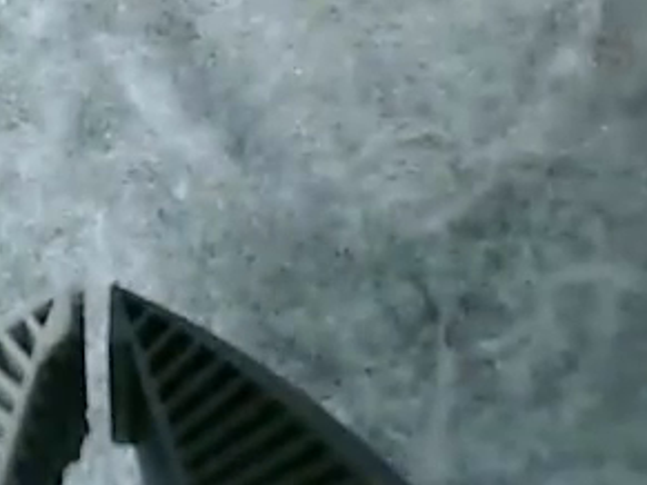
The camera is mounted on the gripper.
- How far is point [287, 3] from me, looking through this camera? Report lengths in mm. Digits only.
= 149
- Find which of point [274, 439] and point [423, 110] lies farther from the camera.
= point [423, 110]
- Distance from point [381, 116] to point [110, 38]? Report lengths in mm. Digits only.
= 44
